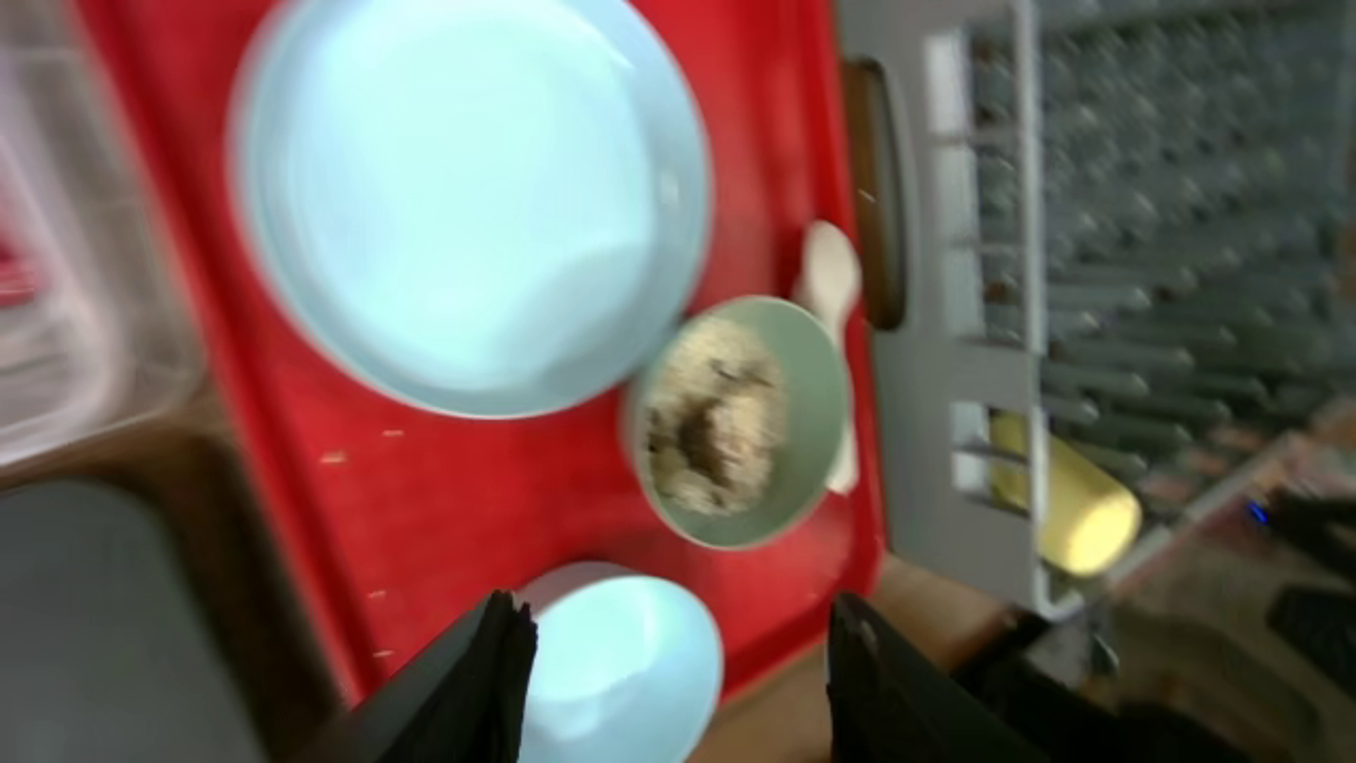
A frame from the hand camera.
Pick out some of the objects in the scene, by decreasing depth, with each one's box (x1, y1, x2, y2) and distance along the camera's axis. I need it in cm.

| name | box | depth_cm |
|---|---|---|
| gray plastic crate | [837, 0, 1354, 617] | 48.8 |
| yellow cup | [989, 413, 1142, 576] | 37.4 |
| white spoon | [792, 220, 860, 494] | 36.8 |
| light blue cup | [519, 562, 722, 763] | 36.1 |
| green bowl | [623, 297, 850, 549] | 35.5 |
| red tray | [74, 0, 884, 702] | 29.1 |
| light blue plate | [229, 0, 712, 418] | 28.5 |
| clear plastic container | [0, 0, 201, 466] | 22.9 |

